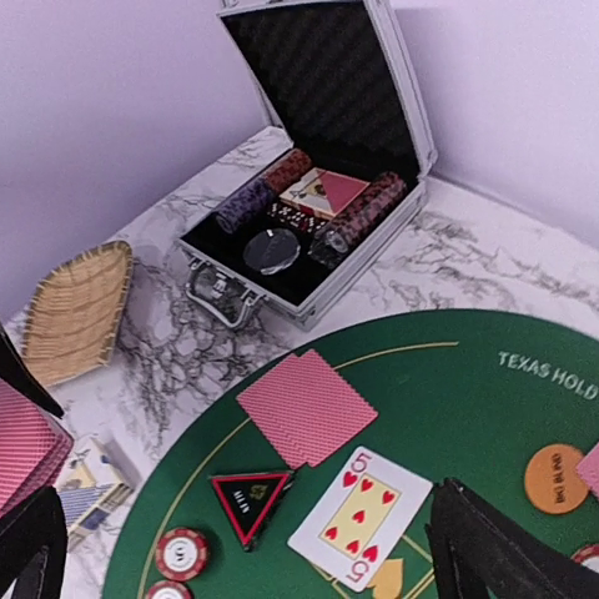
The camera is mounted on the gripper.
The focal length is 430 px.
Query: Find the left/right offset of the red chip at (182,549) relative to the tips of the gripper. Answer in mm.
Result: Roughly 46 millimeters to the left for the red chip at (182,549).
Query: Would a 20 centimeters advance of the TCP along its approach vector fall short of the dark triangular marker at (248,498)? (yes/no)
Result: no
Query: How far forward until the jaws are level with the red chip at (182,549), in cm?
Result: I'd say 10.3 centimeters.
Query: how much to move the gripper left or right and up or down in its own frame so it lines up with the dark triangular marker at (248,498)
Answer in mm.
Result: To center the dark triangular marker at (248,498) on the tool axis, the gripper moves 2 millimeters to the right and 168 millimeters down.
